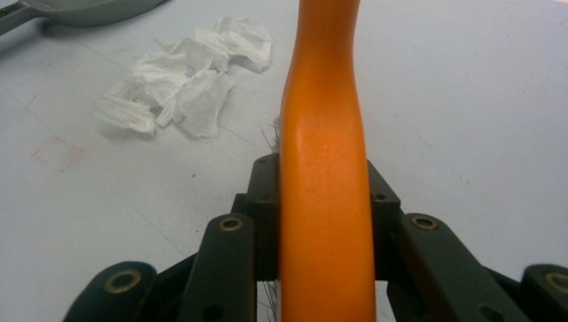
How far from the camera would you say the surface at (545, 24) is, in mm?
270 mm

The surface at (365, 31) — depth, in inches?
11.7 in

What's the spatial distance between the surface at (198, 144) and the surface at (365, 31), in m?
0.202 m

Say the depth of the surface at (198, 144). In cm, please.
23.9 cm

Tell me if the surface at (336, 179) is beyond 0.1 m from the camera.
no

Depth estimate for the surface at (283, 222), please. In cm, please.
7.6 cm

